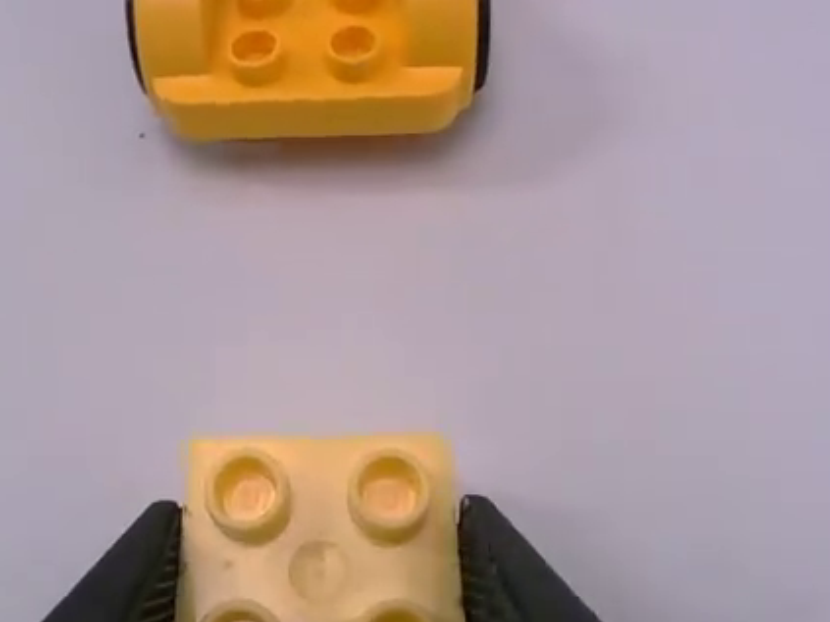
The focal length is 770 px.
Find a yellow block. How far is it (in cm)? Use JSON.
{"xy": [320, 593], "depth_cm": 8.5}
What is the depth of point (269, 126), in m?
0.13
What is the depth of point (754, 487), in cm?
10.6
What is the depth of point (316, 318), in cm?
12.5
